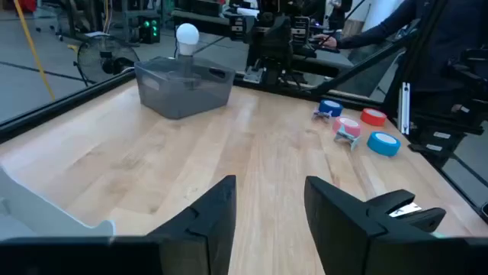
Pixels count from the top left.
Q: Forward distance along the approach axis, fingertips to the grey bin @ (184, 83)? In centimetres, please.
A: Approximately 38.2 centimetres.
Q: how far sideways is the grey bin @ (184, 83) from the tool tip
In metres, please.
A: Should be 0.130 metres left.
